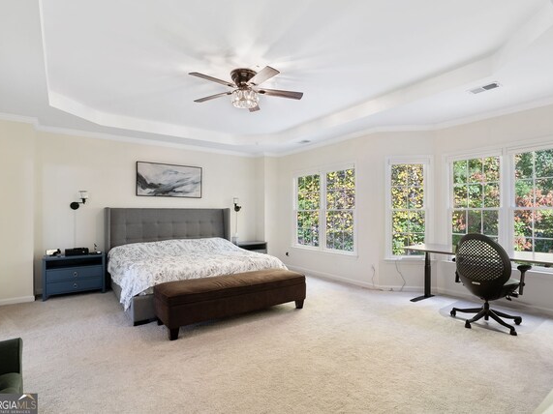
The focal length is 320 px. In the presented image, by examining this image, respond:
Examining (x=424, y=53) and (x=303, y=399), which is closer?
(x=303, y=399)

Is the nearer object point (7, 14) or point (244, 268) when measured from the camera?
point (7, 14)

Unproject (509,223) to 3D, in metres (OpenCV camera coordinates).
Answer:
(3.10, 0.22, 4.16)

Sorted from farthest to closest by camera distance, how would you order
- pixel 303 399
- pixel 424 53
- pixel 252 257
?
1. pixel 252 257
2. pixel 424 53
3. pixel 303 399

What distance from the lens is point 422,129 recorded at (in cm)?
500

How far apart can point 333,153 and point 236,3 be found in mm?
3858

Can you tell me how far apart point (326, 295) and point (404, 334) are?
63.1 inches

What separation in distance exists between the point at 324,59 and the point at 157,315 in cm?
326

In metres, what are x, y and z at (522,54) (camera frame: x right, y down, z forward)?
(2.14, -1.32, 2.72)

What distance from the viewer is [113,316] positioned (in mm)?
3925

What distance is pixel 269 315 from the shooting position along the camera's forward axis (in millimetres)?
3905

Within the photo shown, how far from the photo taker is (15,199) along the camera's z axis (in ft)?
14.7

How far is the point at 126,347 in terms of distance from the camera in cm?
306

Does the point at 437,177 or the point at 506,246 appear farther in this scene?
the point at 437,177

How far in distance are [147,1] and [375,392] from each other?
327 cm

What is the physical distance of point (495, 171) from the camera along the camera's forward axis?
4335mm

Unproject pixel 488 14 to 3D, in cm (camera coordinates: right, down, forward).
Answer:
(165, -150, 245)

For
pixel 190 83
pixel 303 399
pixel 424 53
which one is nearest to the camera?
pixel 303 399

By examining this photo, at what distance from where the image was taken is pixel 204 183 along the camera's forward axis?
6.49m

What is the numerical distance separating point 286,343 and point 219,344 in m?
0.64

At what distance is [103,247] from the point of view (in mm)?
5459

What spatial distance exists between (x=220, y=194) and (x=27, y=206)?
315cm

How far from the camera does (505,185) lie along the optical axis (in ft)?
13.8
